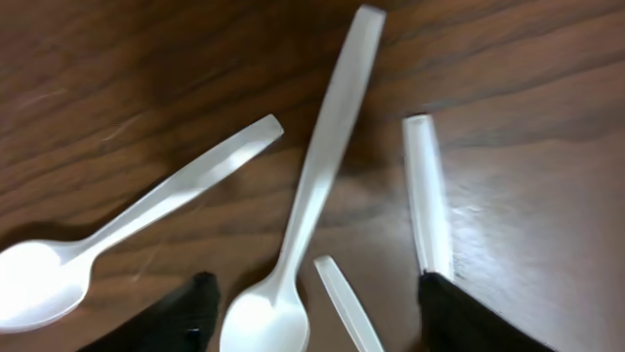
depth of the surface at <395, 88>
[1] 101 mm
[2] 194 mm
[1] 101 mm
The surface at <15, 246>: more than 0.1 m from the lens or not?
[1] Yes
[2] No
[1] Yes
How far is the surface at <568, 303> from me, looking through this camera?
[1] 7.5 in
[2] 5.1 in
[2] 5.1 in
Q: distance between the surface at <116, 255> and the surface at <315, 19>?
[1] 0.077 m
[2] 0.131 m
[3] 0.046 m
[2] 0.131 m
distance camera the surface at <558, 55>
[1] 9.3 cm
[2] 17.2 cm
[1] 9.3 cm
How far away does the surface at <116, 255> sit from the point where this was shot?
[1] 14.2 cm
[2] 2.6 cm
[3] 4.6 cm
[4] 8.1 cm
[1] 14.2 cm
